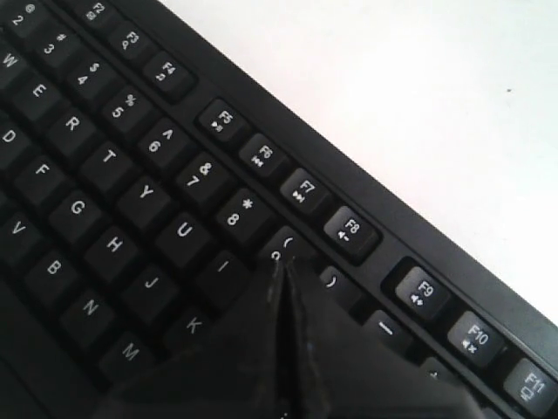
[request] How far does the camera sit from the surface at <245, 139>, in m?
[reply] around 0.149 metres
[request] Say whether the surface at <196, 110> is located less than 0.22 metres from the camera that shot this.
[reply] yes
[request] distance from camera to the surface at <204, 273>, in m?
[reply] around 0.138 metres
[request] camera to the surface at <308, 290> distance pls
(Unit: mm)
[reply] around 96 millimetres
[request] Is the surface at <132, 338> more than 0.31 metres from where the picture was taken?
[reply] no
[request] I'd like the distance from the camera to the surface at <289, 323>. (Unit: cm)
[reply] around 9.9 centimetres
